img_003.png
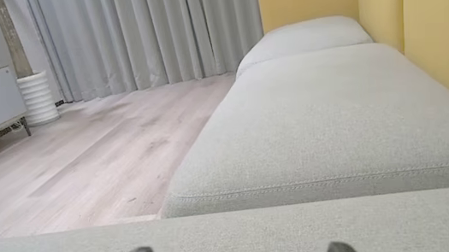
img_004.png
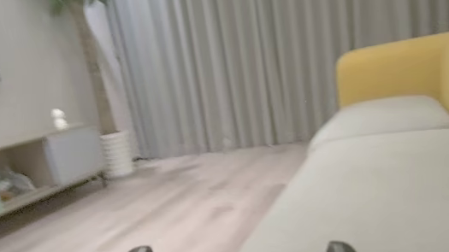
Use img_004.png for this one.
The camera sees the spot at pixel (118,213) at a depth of eight feet.
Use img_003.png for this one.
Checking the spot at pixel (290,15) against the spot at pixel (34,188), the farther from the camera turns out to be the spot at pixel (290,15).
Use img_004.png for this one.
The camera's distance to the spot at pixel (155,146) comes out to fourteen feet.
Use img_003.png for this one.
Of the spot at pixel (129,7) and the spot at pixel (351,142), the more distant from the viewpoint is the spot at pixel (129,7).
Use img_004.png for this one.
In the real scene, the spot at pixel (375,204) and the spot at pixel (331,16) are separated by ten feet, point to point.
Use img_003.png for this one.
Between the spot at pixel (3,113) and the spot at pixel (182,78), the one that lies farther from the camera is the spot at pixel (182,78).
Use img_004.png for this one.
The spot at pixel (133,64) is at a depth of fourteen feet.
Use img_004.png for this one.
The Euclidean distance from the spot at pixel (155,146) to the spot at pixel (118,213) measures six feet.
